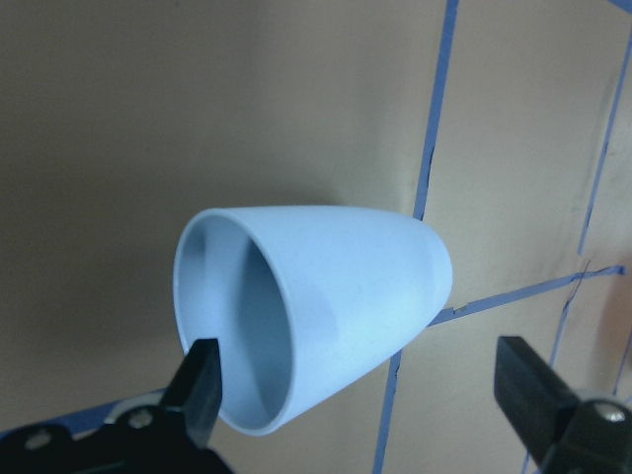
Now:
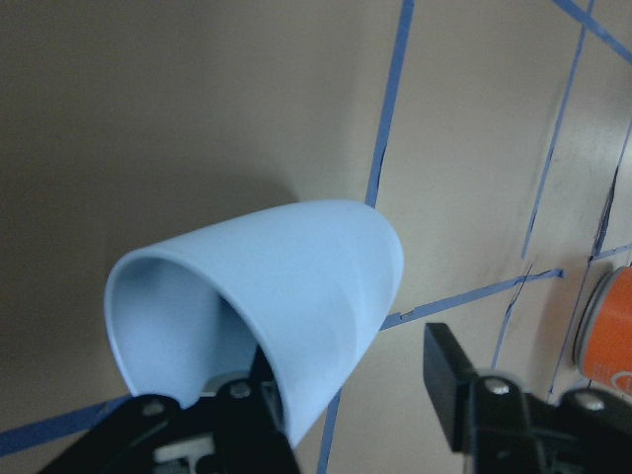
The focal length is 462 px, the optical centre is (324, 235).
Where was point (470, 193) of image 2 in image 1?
[521, 189]
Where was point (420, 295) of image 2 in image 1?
[472, 291]
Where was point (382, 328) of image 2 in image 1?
[434, 322]
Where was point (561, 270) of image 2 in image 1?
[621, 267]
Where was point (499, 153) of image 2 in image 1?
[549, 149]
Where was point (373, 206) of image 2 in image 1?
[424, 205]
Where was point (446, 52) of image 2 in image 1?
[492, 53]
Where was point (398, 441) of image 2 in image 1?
[454, 436]
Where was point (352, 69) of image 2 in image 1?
[400, 75]
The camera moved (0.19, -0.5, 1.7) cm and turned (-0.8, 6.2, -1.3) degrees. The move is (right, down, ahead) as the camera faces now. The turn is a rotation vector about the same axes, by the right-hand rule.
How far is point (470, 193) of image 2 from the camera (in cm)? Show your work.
Same point in image 1: (521, 189)
Lens distortion: small
Without the rotation = (521, 189) rotated by (0.8, -6.2, 1.3) degrees = (466, 188)
Parallax in y = 188 - 193 = -5 px, too small to triangulate
Estimated depth ≈ 33.9 cm
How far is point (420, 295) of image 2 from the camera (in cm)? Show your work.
Same point in image 1: (472, 291)
Lens distortion: small
Without the rotation = (472, 291) rotated by (0.8, -6.2, 1.3) degrees = (417, 286)
Parallax in y = 286 - 295 = -9 px, too small to triangulate
Estimated depth ≈ 33.2 cm
